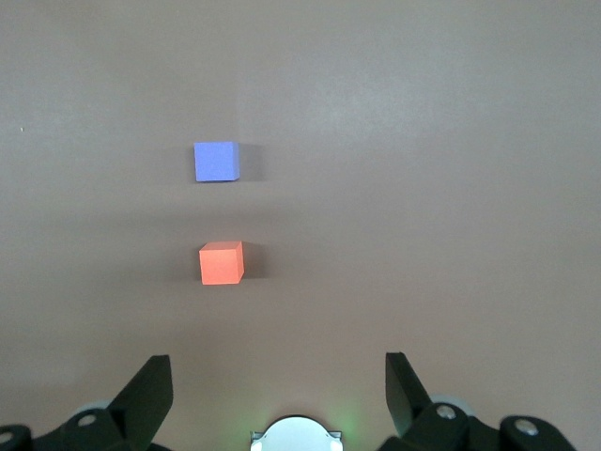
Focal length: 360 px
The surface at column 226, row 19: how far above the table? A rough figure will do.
Relative to the table, the height of the surface at column 226, row 19 is 0.00 m.
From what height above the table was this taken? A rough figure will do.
The lens's height over the table is 0.64 m.
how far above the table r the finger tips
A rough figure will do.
The fingertips are 0.49 m off the table.
